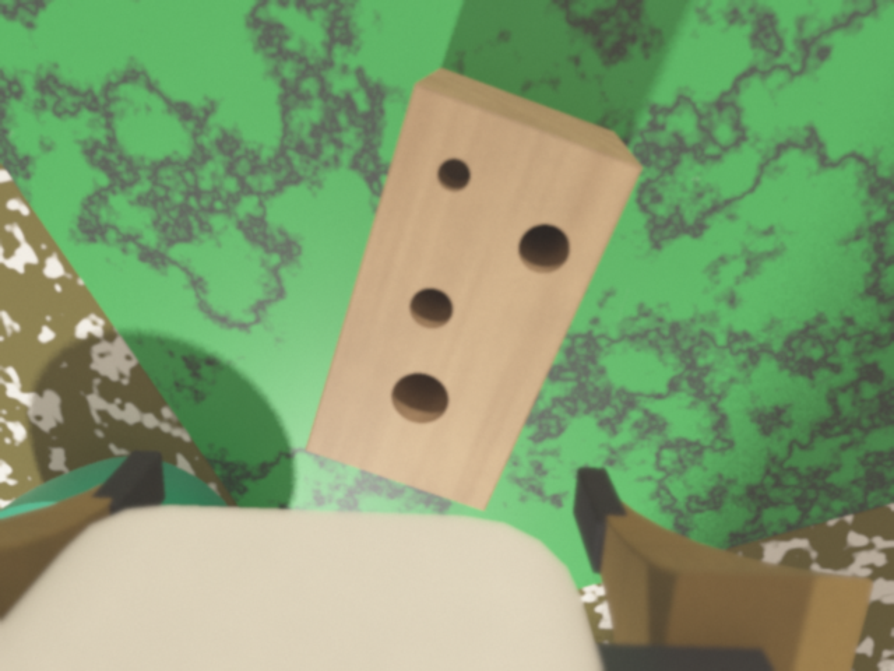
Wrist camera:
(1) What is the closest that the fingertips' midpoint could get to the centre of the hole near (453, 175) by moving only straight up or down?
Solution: 2 inches
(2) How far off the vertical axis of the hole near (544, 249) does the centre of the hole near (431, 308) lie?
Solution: 1 inch
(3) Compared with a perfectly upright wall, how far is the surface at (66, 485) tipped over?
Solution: 10°
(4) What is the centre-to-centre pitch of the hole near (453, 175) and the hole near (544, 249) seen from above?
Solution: 1 inch
